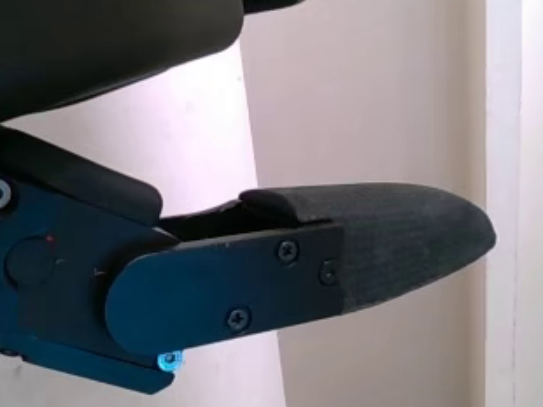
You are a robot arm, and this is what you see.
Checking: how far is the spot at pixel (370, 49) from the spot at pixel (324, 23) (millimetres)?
41
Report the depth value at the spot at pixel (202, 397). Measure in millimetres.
451
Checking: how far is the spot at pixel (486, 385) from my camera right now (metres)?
0.664
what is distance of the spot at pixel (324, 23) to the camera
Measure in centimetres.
53.9
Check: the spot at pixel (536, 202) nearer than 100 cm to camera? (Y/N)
Y
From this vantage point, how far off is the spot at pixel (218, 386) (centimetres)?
48.3
